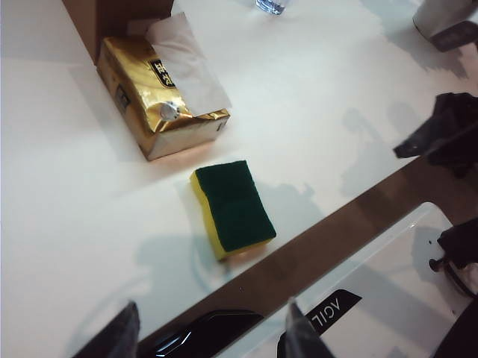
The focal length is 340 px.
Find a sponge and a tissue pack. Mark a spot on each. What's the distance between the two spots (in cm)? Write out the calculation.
Sponge: pixel (240, 227), depth ≈ 37.7 cm
Tissue pack: pixel (165, 128), depth ≈ 35.9 cm
Gap in the image plane ≈ 13.3 cm
Depth gap = 37.7 - 35.9 = 1.8 cm
Total distance = √(gap in the image plane² + depth gap²) = √(13.3² + 1.8²) = 13.4 cm
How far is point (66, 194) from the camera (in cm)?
34.5
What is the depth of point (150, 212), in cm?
37.2
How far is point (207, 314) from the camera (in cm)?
35.6
